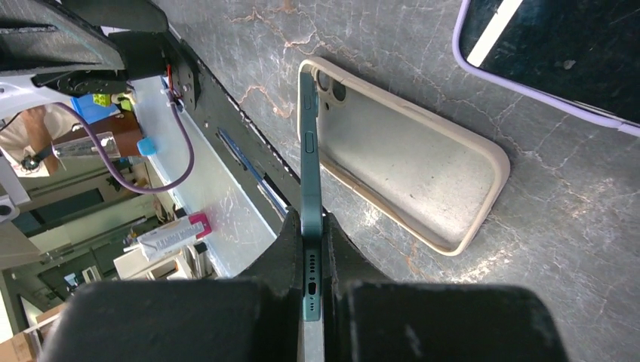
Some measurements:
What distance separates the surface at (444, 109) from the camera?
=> around 16.9 centimeters
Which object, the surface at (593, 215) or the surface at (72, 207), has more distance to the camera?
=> the surface at (72, 207)
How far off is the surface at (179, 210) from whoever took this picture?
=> around 81.5 centimeters
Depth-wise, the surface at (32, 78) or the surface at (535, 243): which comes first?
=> the surface at (535, 243)
